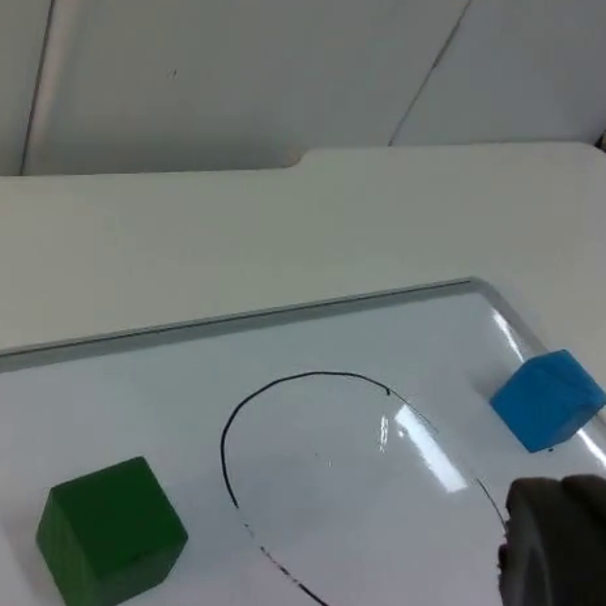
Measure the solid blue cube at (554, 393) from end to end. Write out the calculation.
Actual size ≈ 6.8 cm
Opposite edges: (513, 431), (582, 368)
Size in pixels = sqrt((582 - 513)^2 + (431 - 368)^2) = 93 px
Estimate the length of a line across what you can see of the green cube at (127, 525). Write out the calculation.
Actual size ≈ 6.7 cm
Opposite edges: (47, 562), (171, 506)
Size in pixels = sqrt((171 - 47)^2 + (562 - 506)^2) = 136 px
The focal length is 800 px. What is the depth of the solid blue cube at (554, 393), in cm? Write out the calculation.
Distance = focal length * actual size / size in pixels = 800 * 6.8 / 93 = 58.5 cm
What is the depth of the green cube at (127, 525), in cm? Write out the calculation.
Distance = focal length * actual size / size in pixels = 800 * 6.7 / 136 = 39.4 cm
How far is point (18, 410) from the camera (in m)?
0.463
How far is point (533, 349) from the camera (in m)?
0.681
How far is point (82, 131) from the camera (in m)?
0.659
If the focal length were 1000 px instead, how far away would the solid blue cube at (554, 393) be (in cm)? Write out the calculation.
Distance = focal length * actual size / size in pixels = 1000 * 6.8 / 93 = 73.1 cm
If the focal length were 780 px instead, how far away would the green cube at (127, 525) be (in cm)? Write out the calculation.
Distance = focal length * actual size / size in pixels = 780 * 6.7 / 136 = 38.4 cm
